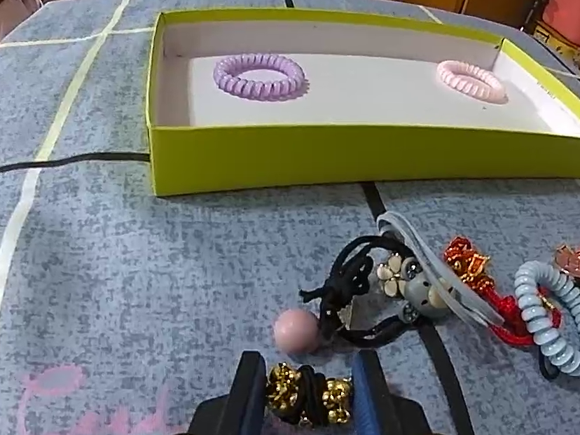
The pink bead at (x=295, y=328) has a width of 0.6 inches.
